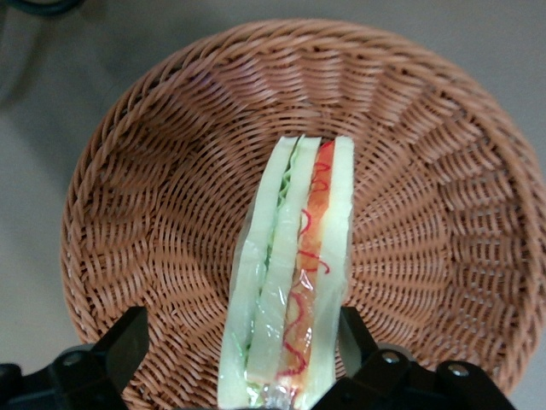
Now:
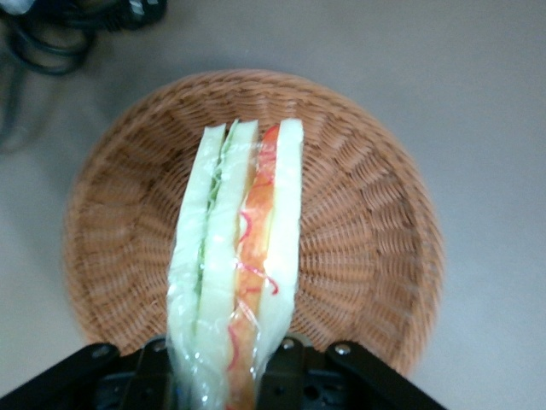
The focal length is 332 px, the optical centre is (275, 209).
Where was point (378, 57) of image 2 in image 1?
[476, 17]
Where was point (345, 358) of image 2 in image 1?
on the gripper
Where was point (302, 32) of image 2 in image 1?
out of view
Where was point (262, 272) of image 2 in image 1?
moved
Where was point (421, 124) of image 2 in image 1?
[519, 107]
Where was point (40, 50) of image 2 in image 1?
out of view
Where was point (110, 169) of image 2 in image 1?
[124, 147]
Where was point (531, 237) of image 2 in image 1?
out of view
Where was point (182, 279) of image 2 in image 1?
moved
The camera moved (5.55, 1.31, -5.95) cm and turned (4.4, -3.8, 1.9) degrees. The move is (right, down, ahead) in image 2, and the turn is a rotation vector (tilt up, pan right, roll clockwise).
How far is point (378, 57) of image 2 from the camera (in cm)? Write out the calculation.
Same point in image 1: (476, 17)
Lens distortion: small
Corrected for the turn = (476, 17) rotated by (-4.4, 3.8, -1.9) degrees = (492, 36)
Shift in x = 492 - 378 = 114 px
Pixels from centre = 492 - 275 = 217 px
Depth = (focal length × move right - pixels from centre × move ahead) / shift = (332 × 5.55 - 217 × (-5.95)) / 114 = (1842.6 - (-1291.15)) / 114 = 3133.75 / 114 = 27.5 cm
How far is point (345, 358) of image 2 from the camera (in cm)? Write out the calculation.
Same point in image 1: it moves with the camera, so can't triangulate
Estimated depth ≈ 10.7 cm
